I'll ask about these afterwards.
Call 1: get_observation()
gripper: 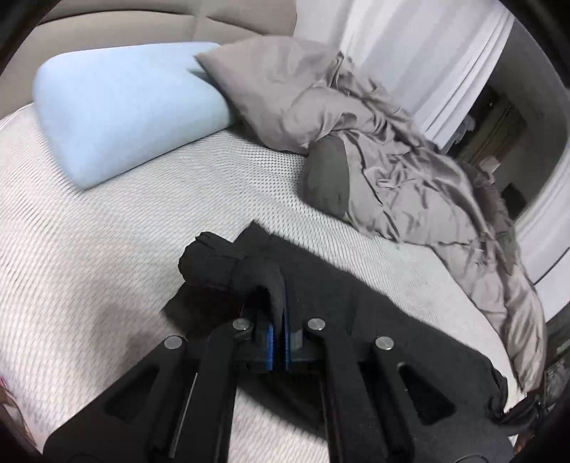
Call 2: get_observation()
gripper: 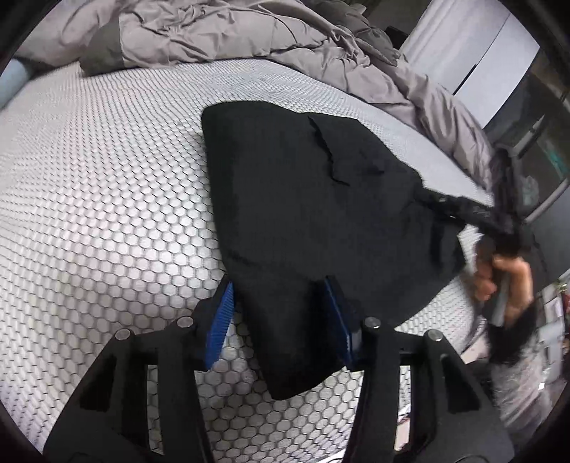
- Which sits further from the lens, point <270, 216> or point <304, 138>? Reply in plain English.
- Probably point <304, 138>.
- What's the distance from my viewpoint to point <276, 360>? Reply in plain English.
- It's about 9.8 cm away.
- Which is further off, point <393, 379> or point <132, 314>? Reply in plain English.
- Point <132, 314> is the farther one.
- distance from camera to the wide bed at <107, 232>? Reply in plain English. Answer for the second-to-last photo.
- Depth: 21.4 cm.
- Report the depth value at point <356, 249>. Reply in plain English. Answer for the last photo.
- Approximately 15.2 cm.
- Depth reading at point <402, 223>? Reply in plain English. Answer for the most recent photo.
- Approximately 17.7 cm.
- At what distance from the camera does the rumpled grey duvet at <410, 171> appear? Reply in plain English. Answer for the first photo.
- About 56.5 cm from the camera.
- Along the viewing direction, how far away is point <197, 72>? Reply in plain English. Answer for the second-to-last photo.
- About 37.6 cm from the camera.
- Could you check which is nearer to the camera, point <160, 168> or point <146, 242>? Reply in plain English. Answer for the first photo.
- It looks like point <146, 242> is nearer.
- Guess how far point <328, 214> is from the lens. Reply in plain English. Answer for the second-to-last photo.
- Looks like 44.8 cm.
